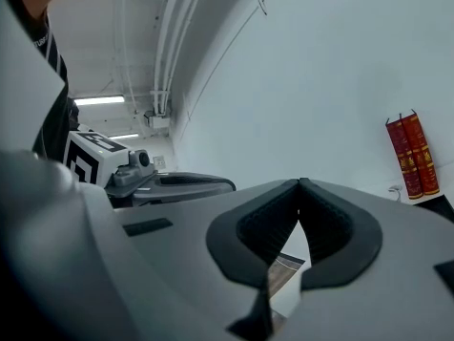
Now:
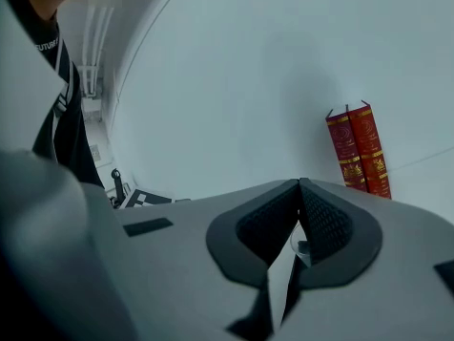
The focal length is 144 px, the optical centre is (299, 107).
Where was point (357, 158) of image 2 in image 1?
[409, 152]
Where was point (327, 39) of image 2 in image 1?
[380, 63]
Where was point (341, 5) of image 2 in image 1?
[387, 33]
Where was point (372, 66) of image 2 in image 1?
[418, 80]
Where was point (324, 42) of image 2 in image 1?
[378, 65]
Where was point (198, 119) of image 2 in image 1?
[276, 131]
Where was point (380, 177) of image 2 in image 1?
[427, 166]
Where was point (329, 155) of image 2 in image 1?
[389, 151]
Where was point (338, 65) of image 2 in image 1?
[390, 82]
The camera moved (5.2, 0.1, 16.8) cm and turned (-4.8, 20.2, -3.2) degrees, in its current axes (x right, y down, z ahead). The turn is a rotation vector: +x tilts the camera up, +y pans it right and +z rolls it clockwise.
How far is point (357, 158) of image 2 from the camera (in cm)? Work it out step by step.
In image 1: (409, 152)
Lens distortion: too large to triangulate
Depth by eye: about 29.2 cm
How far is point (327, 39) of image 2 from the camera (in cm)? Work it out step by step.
In image 1: (380, 63)
Lens distortion: too large to triangulate
Depth by eye: about 44.1 cm
